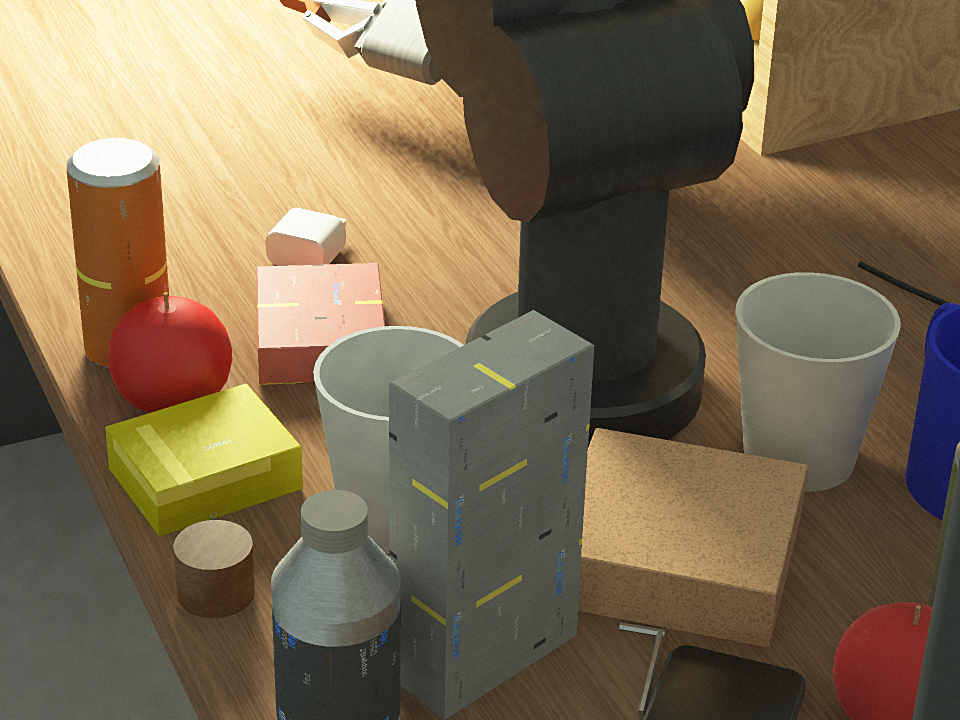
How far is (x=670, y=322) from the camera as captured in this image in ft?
4.22

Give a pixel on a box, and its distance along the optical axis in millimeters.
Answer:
[488,507], 999 millimeters

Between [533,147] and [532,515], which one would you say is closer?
[532,515]

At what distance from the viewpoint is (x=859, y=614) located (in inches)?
44.23

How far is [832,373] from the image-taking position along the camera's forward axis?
1.15 m

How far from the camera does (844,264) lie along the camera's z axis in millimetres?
1411

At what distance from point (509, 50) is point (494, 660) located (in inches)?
12.49

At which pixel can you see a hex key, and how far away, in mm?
[652,661], 1085 mm

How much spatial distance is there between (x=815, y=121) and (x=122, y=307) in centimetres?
54.4

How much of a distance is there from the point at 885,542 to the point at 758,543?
0.10m

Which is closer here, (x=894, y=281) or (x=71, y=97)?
(x=894, y=281)

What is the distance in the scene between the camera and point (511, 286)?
138.0 centimetres

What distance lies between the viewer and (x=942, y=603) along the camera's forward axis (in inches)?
26.34

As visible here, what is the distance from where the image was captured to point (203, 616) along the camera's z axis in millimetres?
1110

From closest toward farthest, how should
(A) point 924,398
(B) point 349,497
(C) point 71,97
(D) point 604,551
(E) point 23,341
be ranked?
(B) point 349,497, (D) point 604,551, (A) point 924,398, (E) point 23,341, (C) point 71,97

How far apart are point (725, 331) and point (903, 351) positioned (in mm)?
110

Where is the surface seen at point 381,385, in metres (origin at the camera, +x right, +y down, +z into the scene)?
(-0.054, 0.014, 1.173)

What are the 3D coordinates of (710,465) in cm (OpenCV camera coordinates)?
(12.5, 5.7, 116.6)

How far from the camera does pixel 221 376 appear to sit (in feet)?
4.06
